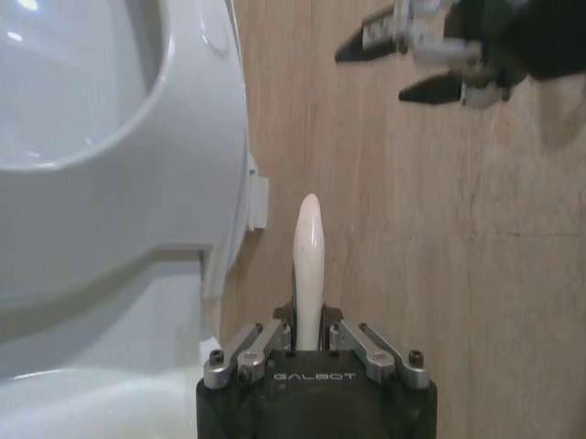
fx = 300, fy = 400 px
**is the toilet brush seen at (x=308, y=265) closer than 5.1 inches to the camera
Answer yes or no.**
no

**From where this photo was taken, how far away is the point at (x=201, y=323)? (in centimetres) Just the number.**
30.6

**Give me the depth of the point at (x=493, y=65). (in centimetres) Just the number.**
20.1

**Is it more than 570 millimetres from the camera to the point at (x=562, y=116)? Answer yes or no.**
no

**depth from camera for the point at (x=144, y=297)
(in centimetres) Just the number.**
26.2

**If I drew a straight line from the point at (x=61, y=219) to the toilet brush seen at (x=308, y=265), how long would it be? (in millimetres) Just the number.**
167

